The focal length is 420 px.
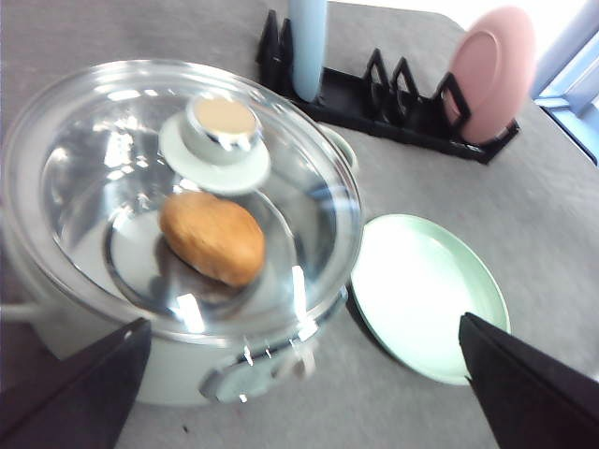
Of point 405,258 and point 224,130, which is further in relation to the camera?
point 405,258

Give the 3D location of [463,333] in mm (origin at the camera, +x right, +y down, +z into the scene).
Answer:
(39, 28, 108)

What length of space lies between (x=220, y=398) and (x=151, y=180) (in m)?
0.200

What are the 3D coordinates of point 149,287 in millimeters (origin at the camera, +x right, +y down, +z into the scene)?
(-133, 52, 349)

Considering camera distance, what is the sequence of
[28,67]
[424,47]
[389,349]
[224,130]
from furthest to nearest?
[424,47] → [28,67] → [389,349] → [224,130]

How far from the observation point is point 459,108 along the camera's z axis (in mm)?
673

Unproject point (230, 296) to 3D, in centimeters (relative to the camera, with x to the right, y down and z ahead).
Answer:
(-7.0, 6.2, 36.7)

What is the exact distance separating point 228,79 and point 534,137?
73.0cm

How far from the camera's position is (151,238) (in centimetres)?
37.4

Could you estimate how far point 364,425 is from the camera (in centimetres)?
38.5

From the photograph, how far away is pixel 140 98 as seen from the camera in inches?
13.21

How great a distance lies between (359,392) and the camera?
403 mm

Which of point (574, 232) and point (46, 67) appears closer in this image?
point (46, 67)

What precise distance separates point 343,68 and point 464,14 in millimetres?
622

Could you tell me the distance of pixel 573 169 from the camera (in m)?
0.847

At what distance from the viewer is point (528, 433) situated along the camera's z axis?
3.29 inches

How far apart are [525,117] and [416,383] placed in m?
0.709

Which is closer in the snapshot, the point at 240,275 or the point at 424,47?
the point at 240,275

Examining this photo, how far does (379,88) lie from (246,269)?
1.534 feet

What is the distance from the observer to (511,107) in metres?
0.592

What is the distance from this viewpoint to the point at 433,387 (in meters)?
0.436

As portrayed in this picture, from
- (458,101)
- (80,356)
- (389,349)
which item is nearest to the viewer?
(80,356)

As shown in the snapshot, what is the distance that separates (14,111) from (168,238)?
25.7 centimetres
